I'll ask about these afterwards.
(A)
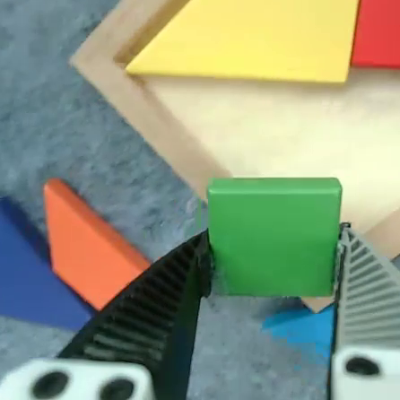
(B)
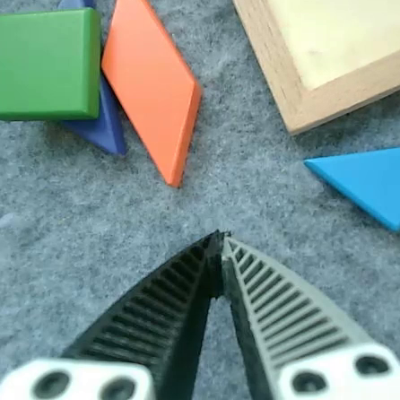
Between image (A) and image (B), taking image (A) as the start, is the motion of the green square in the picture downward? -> no
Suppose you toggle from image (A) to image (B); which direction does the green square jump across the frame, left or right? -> left
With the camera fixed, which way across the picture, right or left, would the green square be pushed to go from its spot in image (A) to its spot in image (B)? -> left
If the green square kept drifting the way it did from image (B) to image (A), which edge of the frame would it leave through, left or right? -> right
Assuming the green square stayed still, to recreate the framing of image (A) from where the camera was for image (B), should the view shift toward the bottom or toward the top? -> toward the top
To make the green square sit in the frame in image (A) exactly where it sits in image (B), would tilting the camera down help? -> yes
